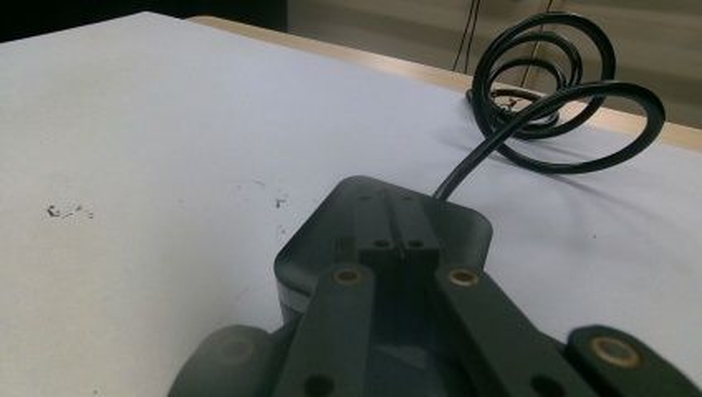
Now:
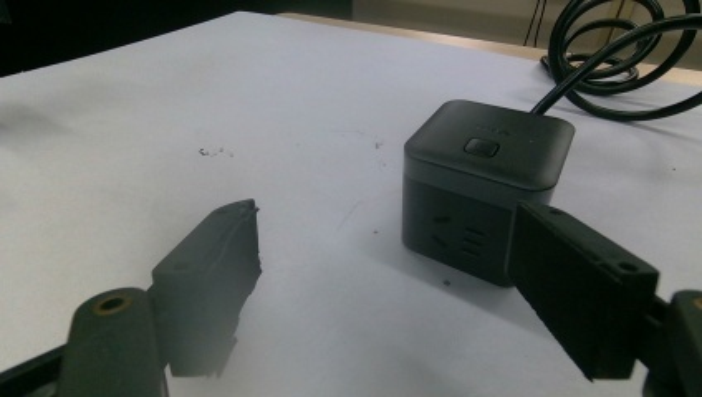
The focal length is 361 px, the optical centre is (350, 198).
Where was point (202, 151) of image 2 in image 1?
[52, 209]
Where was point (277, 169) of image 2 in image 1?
[147, 239]
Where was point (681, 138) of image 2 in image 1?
[601, 195]
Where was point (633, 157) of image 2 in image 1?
[556, 221]
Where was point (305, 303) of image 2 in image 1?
out of view
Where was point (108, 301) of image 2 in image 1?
on the gripper
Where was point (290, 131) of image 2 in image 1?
[175, 180]
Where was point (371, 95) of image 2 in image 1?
[281, 131]
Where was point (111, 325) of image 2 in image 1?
on the gripper
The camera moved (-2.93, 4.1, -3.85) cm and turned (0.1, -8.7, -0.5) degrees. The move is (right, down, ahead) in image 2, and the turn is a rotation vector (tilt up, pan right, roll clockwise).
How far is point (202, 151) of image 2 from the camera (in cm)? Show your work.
Same point in image 1: (52, 209)
Lens distortion: small
Without the rotation = (52, 209) rotated by (-0.1, 8.7, 0.5) degrees = (134, 206)
Parallax in x = 134 - 202 = -68 px
Pixels from centre = 134 - 350 = -216 px
Depth = (focal length * move right - pixels from centre * move ahead) / parallax = (361 * (-2.93) - (-216) * (-3.85)) / (-68) = (-1057.73 - 831.6) / (-68) = -1889.33 / (-68) = 27.8 cm
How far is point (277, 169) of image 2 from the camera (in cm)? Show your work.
Same point in image 1: (147, 239)
Lens distortion: small
Without the rotation = (147, 239) rotated by (-0.1, 8.7, 0.5) degrees = (214, 235)
Parallax in y = 235 - 169 = 66 px
Pixels from centre = 235 - 198 = 37 px
Depth = (focal length * move down - pixels from centre * move ahead) / parallax = (361 * 4.1 - 37 * (-3.85)) / 66 = (1480.1 - (-142.45)) / 66 = 1622.55 / 66 = 24.6 cm
